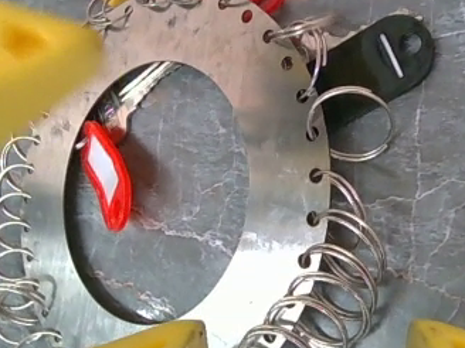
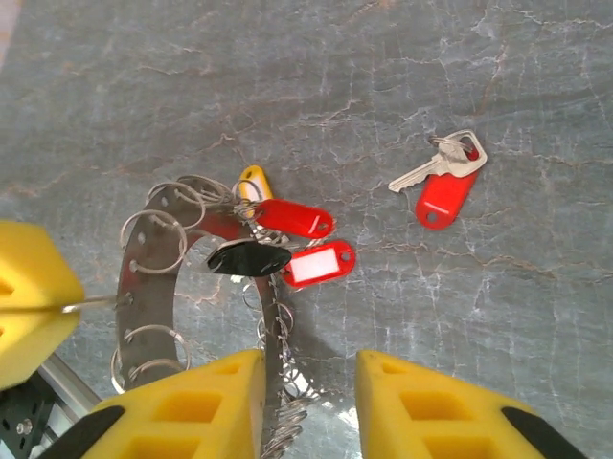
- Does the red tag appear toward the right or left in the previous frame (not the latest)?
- left
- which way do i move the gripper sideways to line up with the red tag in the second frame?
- right
